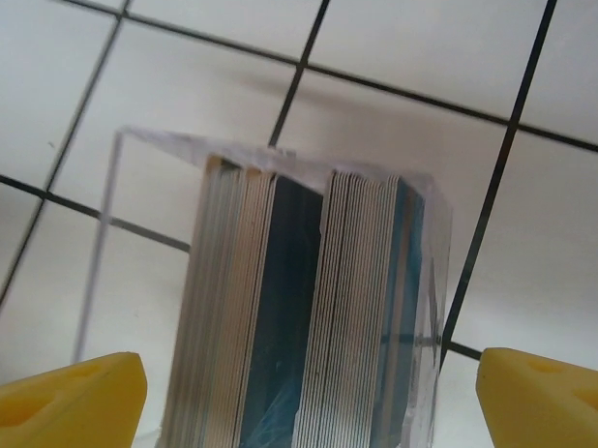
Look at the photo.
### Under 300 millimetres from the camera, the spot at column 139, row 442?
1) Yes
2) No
1

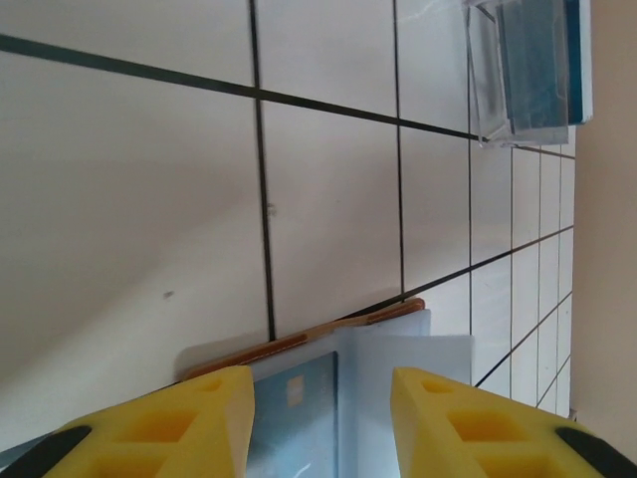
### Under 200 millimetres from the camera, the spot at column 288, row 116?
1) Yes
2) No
1

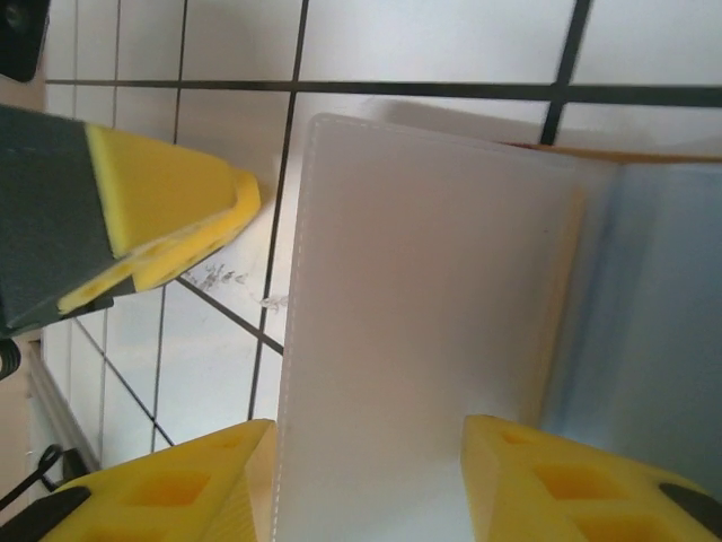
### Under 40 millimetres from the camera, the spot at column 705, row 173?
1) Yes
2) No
2

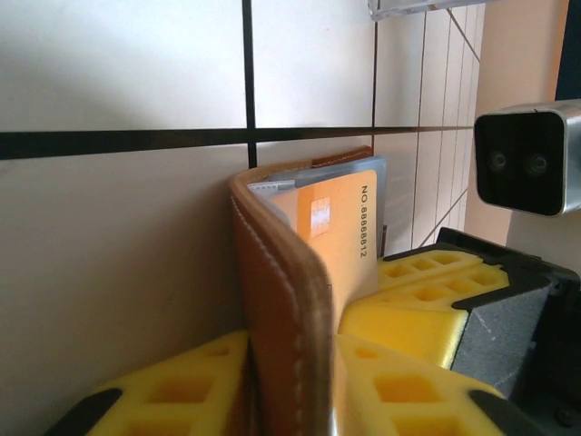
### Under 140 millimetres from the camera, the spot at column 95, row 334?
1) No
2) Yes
2

